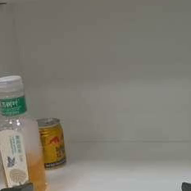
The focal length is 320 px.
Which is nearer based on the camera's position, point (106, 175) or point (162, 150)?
point (106, 175)

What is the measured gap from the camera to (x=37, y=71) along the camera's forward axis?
74.0 centimetres

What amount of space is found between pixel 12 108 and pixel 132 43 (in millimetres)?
305

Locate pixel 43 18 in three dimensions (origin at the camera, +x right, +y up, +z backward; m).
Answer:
(-0.112, 0.166, -0.707)

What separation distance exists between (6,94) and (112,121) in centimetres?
30.4

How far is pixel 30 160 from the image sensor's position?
50.5cm

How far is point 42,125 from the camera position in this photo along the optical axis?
0.617 meters

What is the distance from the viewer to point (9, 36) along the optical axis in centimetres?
70.1

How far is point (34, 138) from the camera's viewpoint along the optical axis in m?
0.514

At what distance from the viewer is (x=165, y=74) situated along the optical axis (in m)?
0.682

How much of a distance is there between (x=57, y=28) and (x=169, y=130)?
33.0cm

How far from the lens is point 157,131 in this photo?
28.15 inches

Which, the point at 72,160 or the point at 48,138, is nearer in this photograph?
the point at 48,138

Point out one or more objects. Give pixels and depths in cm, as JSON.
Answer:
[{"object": "small can", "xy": [50, 143], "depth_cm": 61.1}, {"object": "orange drink bottle", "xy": [15, 139], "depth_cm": 49.1}]

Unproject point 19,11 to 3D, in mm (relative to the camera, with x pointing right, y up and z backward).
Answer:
(-165, 182, -714)

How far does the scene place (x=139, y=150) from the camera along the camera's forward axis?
68.1 centimetres

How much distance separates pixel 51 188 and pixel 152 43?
0.353m

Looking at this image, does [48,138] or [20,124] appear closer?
[20,124]
